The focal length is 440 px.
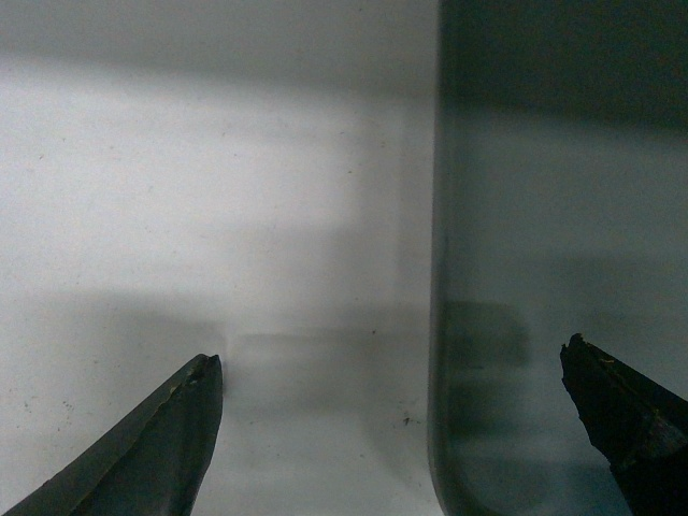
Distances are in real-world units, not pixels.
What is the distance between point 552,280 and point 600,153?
4.2cm

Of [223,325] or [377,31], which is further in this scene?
[377,31]

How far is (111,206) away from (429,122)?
0.09 metres

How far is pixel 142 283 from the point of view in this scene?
110 mm

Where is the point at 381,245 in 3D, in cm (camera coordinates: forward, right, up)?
(12.0, 0.7, 0.5)

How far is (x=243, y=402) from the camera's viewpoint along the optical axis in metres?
0.11

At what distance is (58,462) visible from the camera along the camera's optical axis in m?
0.10

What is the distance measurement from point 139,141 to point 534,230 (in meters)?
0.11

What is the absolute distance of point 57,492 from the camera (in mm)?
62

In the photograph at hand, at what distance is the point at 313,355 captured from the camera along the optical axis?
111 millimetres

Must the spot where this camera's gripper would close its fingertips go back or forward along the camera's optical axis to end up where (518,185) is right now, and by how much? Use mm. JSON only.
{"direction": "forward", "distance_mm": 21}

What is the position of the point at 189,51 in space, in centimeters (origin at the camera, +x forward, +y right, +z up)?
(11.8, -4.5, 5.9)

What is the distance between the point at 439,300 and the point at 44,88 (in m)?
0.12

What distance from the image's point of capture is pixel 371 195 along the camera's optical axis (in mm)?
122

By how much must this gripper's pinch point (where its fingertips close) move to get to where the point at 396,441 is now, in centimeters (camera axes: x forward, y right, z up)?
(1.0, 0.2, -2.2)

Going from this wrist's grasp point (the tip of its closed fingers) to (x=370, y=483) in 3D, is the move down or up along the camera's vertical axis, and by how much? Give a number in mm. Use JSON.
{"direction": "down", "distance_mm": 32}

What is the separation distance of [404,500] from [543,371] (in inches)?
1.91

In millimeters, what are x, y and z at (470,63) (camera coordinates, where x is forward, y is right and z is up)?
(129, 34, 60)

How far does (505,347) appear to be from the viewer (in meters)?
0.11

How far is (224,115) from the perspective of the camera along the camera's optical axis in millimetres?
116

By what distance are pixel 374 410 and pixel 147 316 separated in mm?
62

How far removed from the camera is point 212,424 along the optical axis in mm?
94

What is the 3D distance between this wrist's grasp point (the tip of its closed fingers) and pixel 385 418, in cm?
2.0

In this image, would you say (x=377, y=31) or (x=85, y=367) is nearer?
(x=85, y=367)

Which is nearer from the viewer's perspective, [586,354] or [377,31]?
[586,354]
